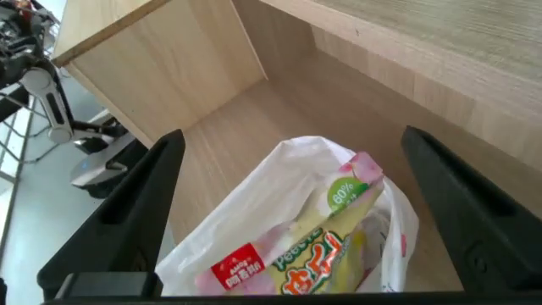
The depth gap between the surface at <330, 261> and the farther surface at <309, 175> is 0.139 m.
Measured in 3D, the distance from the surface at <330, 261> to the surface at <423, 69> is 0.161 m.
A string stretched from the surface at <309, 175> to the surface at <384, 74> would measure 0.266 m.
